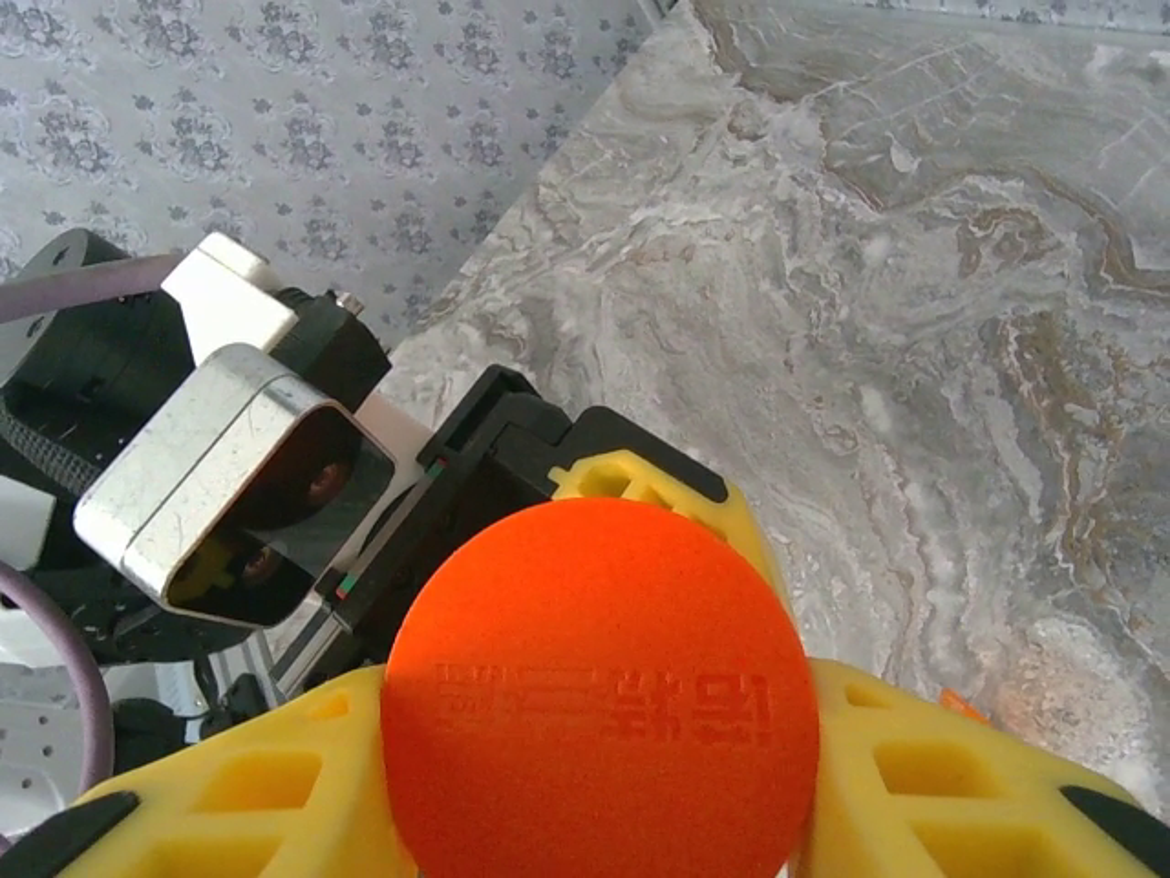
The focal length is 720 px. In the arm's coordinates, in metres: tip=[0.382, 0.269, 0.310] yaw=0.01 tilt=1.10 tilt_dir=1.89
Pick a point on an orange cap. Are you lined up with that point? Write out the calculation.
Orange cap: at (598, 703)
Going straight down, the gripper lands at: (595, 710)
Error right in the picture ≈ 0.011 m
Error up in the picture ≈ -0.003 m
Picture right, in the arm's axes = (cos(yaw), sin(yaw)) = (cos(0.01), sin(0.01)) = (1.000, 0.010)
Picture up, in the arm's axes = (-sin(yaw), cos(yaw)) = (-0.010, 1.000)
Move = error right * picture right + error up * picture up = 0.011 * (1.000, 0.010) + (-0.003) * (-0.010, 1.000) = (0.011, -0.003) m
New position = tip + move = (0.382, 0.269) + (0.011, -0.003) = (0.393, 0.266) m
Length of the move = sqrt(0.011^2 + (-0.003)^2) = 0.011 m
Lined up (within 0.02 m)? 0.011 < 0.02, so yes
